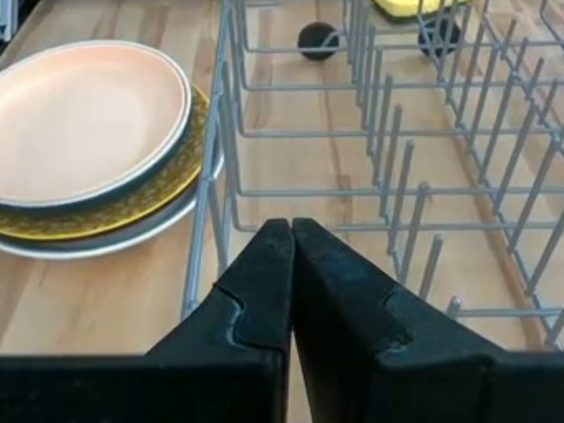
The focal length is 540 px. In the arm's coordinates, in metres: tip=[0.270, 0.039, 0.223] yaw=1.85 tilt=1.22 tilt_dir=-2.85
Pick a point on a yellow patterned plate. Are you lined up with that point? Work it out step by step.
Yellow patterned plate: at (42, 226)
Where the gripper would land, going straight down: below the picture
Error right in the picture: about -0.169 m
Error up in the picture: about 0.177 m
Picture right, in the arm's axes = (cos(yaw), sin(yaw)) = (cos(1.85), sin(1.85)) = (-0.276, 0.961)
Picture up, in the arm's axes = (-sin(yaw), cos(yaw)) = (-0.961, -0.276)
Move = error right * picture right + error up * picture up = -0.169 * (-0.276, 0.961) + 0.177 * (-0.961, -0.276) = (-0.123, -0.211) m
Target = tip + move = (0.270, 0.039) + (-0.123, -0.211) = (0.147, -0.172) m
Length of the move = sqrt((-0.123)^2 + (-0.211)^2) = 0.244 m
Lined up (within 0.02 m)? 0.244 >= 0.02, so no
